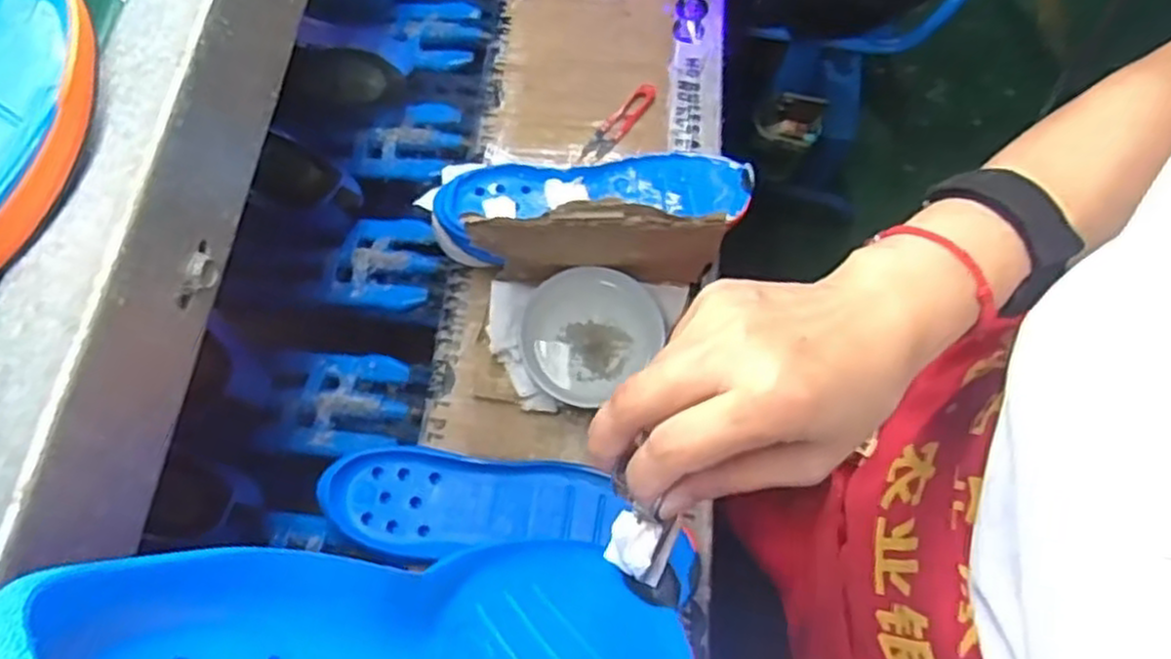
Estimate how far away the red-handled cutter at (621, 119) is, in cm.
72.4
